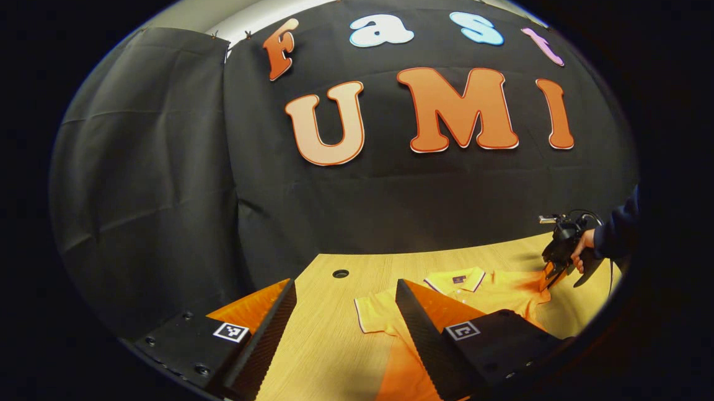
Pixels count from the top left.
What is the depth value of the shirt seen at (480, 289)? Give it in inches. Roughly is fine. About 16 in
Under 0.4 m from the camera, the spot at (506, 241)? No
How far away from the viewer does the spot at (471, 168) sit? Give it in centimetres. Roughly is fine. About 57 cm
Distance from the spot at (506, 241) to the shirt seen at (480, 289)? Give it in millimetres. About 359 mm
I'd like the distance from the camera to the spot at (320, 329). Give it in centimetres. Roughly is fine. About 37 cm
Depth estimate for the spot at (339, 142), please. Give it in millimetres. About 663 mm
